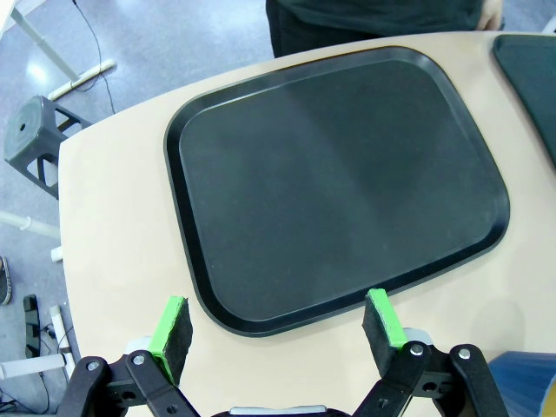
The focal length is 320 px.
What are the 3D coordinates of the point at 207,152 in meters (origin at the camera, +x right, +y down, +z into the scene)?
(-0.075, -0.066, 0.329)

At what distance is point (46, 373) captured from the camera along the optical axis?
43.16 inches

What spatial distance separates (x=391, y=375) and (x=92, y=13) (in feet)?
8.391

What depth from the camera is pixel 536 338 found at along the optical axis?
254 mm

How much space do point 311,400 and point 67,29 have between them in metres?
2.603

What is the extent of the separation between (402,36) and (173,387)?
44.9 centimetres

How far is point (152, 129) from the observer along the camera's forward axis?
348mm

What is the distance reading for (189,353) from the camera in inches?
11.18

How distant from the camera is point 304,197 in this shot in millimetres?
309

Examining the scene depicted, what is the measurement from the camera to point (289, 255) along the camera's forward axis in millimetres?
296

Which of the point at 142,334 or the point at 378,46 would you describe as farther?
the point at 378,46

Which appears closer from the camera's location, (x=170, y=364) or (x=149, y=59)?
(x=170, y=364)

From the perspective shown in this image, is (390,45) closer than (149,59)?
Yes

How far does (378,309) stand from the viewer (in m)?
0.113

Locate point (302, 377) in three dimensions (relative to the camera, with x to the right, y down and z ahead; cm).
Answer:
(2.4, 15.6, 27.2)

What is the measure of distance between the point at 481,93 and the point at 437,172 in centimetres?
15.1

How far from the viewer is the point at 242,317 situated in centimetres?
28.5

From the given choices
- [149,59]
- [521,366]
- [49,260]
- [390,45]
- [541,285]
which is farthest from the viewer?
[149,59]

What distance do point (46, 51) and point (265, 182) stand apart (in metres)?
1.671

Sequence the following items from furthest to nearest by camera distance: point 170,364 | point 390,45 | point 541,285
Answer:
1. point 390,45
2. point 541,285
3. point 170,364

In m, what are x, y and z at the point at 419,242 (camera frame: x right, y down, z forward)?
(0.140, 0.029, 0.289)

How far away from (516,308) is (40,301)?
5.668 feet

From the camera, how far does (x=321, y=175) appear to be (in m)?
0.313
